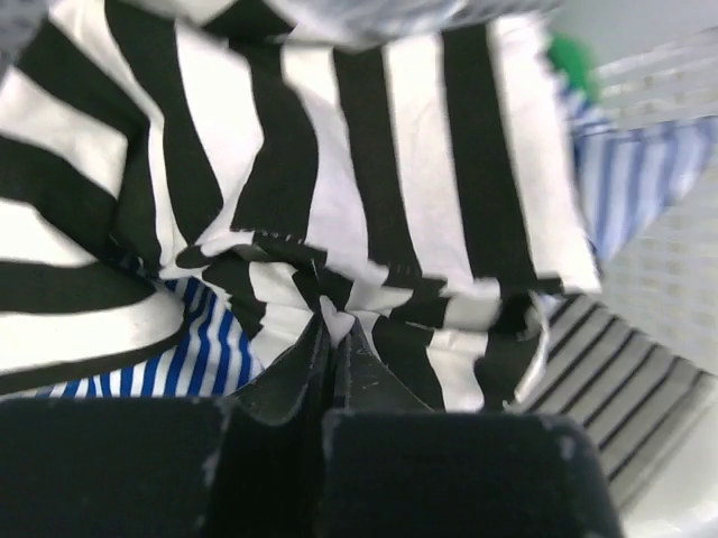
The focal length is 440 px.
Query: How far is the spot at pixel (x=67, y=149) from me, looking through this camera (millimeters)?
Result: 138 mm from the camera.
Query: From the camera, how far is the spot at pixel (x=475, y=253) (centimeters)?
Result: 14.1 cm from the camera.
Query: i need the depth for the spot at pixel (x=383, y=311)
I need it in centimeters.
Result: 15.6 cm or so.
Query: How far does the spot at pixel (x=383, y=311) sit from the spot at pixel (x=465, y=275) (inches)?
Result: Best guess: 1.3 in.
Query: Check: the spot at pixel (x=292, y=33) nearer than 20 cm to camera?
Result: yes
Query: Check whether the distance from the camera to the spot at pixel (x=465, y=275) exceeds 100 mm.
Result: yes
